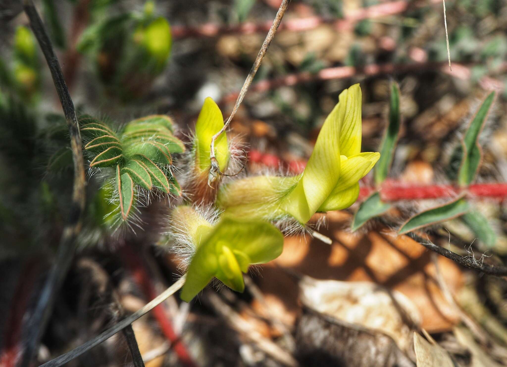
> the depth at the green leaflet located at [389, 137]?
~10.6 cm
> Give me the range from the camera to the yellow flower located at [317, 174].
~7.6 cm
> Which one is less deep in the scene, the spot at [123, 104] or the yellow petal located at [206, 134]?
The yellow petal located at [206, 134]
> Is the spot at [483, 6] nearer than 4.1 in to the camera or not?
No
